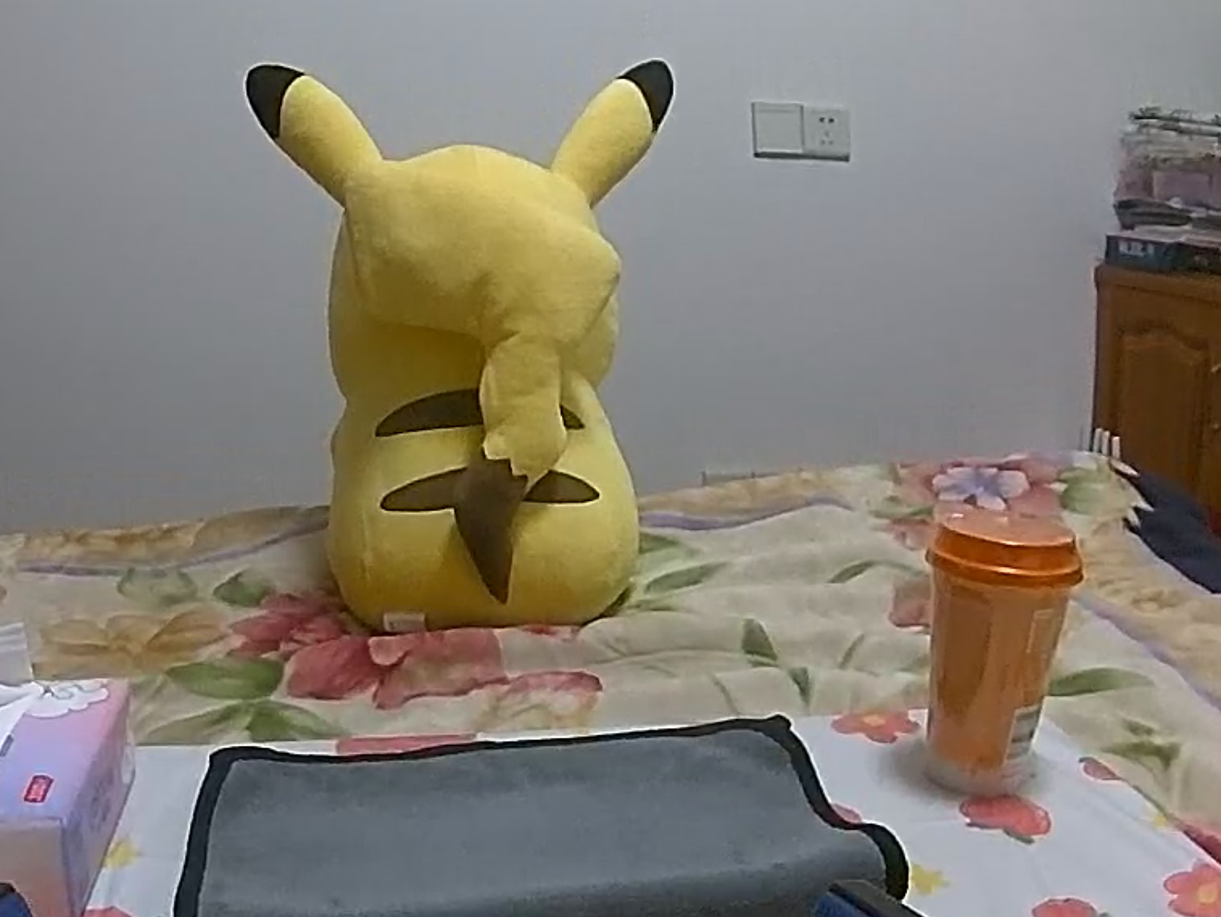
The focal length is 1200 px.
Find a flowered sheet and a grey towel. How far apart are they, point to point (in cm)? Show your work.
Flowered sheet: pixel (782, 595), depth ≈ 91.0 cm
Grey towel: pixel (646, 842), depth ≈ 51.8 cm
Offset across the image ≈ 21.2 cm
Depth offset = 91.0 - 51.8 = 39.2 cm
Straight-line distance = sqrt(offset across the image^2 + depth offset^2) = sqrt(21.2^2 + 39.2^2) = 44.6 cm
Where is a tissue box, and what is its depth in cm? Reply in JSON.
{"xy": [37, 821], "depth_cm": 46.1}
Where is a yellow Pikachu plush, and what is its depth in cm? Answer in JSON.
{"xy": [477, 471], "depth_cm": 80.5}
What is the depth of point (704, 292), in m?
1.82
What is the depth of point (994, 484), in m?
1.13
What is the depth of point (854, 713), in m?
0.70
